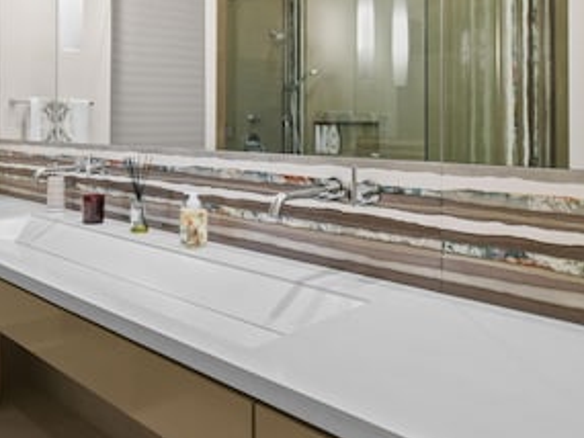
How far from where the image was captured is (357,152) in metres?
1.45

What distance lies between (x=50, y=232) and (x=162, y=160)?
427mm

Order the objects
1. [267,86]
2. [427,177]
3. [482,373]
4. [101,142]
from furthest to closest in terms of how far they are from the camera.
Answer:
[101,142] → [267,86] → [427,177] → [482,373]

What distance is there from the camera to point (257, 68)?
1616mm

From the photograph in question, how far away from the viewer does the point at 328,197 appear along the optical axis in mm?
1415

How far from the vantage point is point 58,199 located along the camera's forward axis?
2.14m

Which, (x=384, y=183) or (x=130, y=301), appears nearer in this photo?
(x=130, y=301)

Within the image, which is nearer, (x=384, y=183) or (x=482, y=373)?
(x=482, y=373)

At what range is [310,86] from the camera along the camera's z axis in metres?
1.50

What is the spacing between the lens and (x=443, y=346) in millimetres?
1000

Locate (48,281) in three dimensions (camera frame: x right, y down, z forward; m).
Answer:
(-0.50, 0.13, 1.23)

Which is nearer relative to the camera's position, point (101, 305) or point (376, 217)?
point (101, 305)

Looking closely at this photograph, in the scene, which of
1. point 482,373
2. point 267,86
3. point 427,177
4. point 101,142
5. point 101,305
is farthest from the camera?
point 101,142

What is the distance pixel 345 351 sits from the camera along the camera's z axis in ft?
3.12

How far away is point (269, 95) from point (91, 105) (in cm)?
89

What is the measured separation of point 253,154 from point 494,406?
1.00m

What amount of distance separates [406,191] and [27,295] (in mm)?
849

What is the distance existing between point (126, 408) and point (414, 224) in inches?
26.5

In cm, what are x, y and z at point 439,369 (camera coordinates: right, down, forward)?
(19, 20, 91)

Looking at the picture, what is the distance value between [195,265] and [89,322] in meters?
0.39

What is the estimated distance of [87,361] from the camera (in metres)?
1.18

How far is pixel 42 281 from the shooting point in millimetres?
1234

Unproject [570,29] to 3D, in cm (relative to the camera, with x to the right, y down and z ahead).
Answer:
(48, -34, 113)
